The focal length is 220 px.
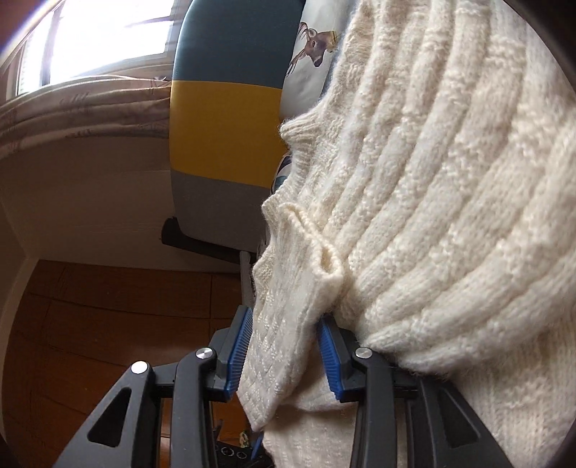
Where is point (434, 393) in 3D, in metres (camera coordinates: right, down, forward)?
(0.049, 0.047, 0.048)

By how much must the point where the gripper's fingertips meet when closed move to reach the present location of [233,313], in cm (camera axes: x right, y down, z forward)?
(-33.0, 37.8, 127.0)

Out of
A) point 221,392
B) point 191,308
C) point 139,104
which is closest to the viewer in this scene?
point 221,392

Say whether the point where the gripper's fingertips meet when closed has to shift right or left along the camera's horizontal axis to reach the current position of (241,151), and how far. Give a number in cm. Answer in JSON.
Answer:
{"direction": "left", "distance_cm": 15.3}

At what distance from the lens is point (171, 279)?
144.3 centimetres

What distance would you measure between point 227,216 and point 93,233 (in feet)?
3.424

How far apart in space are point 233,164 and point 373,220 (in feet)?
2.534

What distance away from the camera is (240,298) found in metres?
1.494

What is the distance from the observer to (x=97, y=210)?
985mm

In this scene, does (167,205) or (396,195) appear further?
(167,205)

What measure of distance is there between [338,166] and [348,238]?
4.2cm

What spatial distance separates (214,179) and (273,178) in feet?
0.766

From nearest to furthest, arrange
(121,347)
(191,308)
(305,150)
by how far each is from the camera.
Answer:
1. (305,150)
2. (121,347)
3. (191,308)

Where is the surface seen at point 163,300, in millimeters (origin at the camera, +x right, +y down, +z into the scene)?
(-803, 335, 1310)

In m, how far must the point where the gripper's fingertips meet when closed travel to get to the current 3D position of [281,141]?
0.702

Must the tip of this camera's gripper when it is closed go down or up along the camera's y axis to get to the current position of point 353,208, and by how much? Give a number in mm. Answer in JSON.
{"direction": "up", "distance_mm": 57}

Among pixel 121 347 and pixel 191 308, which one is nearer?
pixel 121 347

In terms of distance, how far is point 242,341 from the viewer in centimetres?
9.0

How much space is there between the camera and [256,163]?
75.9 cm

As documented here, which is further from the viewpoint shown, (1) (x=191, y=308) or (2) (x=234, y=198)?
(1) (x=191, y=308)

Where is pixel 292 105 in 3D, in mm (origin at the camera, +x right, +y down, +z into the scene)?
(22, -382, 495)

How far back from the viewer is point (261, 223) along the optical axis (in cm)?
95.5

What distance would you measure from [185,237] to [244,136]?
0.663m

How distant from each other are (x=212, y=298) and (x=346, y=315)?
1466mm

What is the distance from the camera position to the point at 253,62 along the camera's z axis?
49.9cm

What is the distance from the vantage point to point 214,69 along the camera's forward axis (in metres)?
0.511

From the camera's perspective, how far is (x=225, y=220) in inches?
37.68
